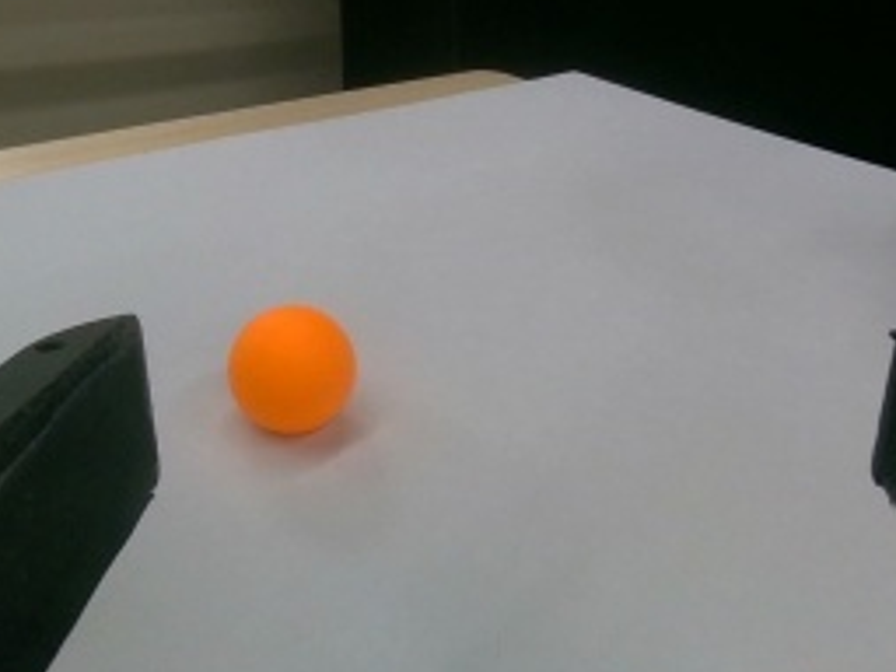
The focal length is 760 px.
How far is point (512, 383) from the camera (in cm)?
27.7
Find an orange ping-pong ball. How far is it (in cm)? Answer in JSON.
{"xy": [292, 362], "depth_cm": 22.6}
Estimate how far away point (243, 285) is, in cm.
32.0
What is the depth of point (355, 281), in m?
0.330
